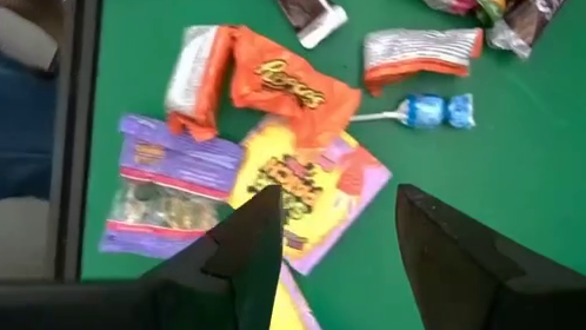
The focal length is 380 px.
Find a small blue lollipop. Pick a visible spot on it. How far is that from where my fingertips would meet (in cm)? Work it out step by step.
Where the fingertips would meet: at (340, 202), depth ~ 10.9 cm
Small blue lollipop: at (424, 112), depth ~ 21.5 cm
Forward = object depth - fingertip depth = 21.5 - 10.9 = 10.6 cm
Right of the fingertips ~ 5.7 cm
Down from the fingertips ~ -3.2 cm
Total distance = sqrt(forward**2 + right**2 + down**2) = sqrt(10.6**2 + 5.7**2 + (-3.2)**2) = 12.5 cm
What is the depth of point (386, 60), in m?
0.213
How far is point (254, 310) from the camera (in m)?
0.069
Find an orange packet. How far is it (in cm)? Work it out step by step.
Pixel: (278, 86)
Opposite edges: (235, 65), (344, 127)
Span in the image = sqrt((344 - 235)**2 + (127 - 65)**2) = 125 px
Physical span ~ 7.0 cm
Depth = focal length * physical span / span in the image = 380 * 7.0 / 125 = 21.3 cm
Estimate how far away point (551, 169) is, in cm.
23.3
